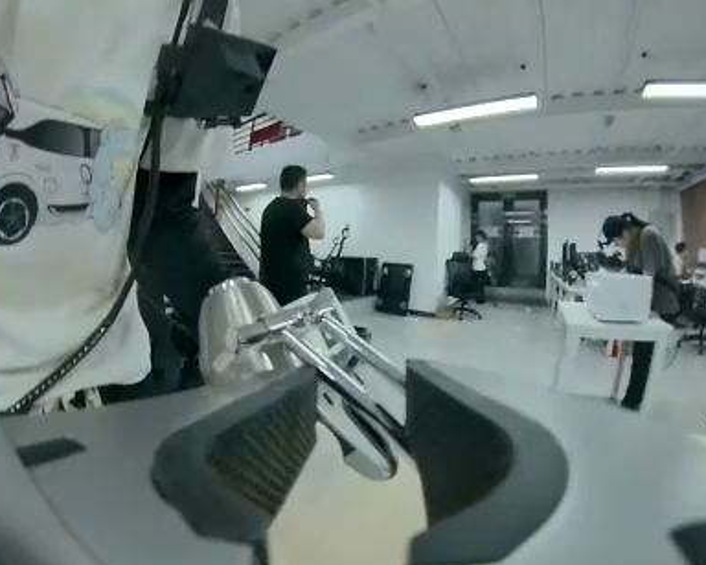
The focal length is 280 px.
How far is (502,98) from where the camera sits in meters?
1.833

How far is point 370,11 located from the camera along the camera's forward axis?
122.8 centimetres

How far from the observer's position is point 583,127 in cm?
253.8

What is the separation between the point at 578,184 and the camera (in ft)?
12.904

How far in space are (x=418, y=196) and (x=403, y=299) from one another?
175.2cm

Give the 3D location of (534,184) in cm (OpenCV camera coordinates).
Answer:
(334.4, -167.2, 429.3)

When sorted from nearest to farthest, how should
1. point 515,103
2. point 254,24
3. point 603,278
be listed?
point 603,278
point 254,24
point 515,103

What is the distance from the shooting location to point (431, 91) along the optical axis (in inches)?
94.94

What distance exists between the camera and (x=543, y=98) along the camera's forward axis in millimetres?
2170

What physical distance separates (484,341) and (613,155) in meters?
3.491

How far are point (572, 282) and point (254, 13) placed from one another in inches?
162.48

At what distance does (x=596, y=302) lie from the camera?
124.6 cm

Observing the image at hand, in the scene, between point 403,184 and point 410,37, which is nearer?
point 410,37

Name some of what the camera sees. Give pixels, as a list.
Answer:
- rods (331, 367)

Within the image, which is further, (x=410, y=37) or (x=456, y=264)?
(x=456, y=264)

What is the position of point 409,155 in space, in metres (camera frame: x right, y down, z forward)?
(0.955, -2.120, 4.275)

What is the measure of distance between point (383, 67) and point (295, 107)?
140.1 cm

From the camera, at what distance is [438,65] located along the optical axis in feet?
6.420
